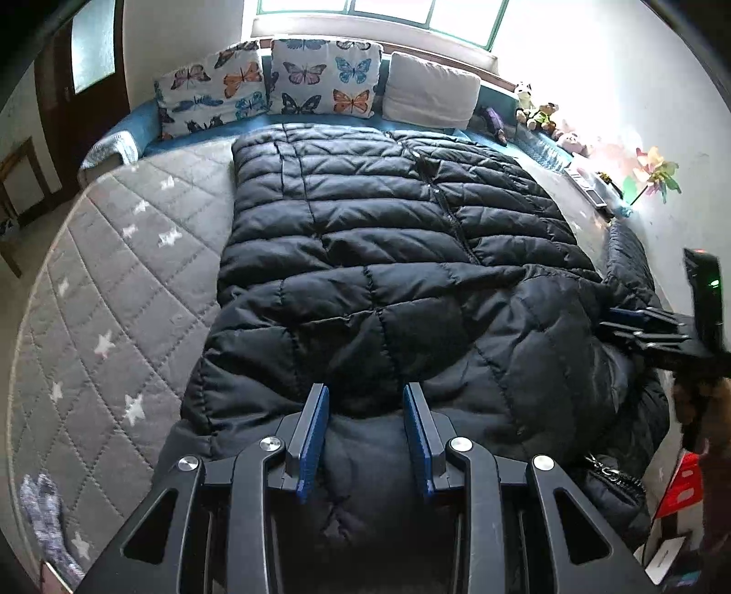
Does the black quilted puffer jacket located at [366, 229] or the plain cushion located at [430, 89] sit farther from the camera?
The plain cushion.
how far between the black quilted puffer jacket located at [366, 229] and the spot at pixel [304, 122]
125.3 centimetres.
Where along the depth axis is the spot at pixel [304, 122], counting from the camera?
108.7 centimetres.
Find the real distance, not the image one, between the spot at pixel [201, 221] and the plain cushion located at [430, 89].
162.8 centimetres.
